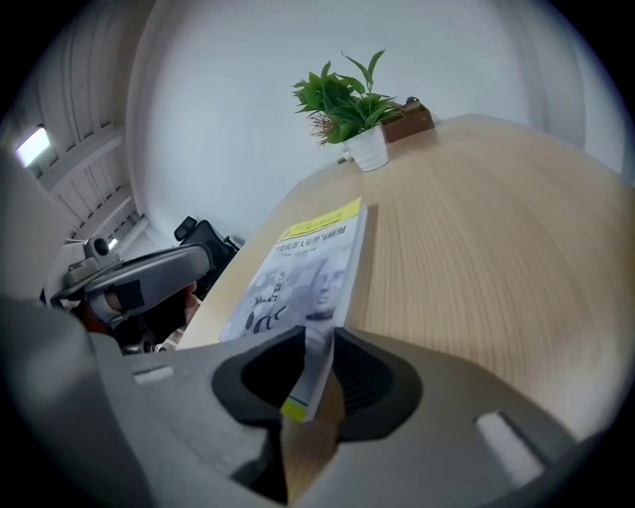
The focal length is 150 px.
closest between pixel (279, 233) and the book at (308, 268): book at (308, 268)
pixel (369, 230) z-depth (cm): 19.3
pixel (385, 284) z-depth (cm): 12.9
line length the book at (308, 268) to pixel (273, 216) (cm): 45.4
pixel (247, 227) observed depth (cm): 143.4
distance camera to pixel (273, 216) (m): 0.572
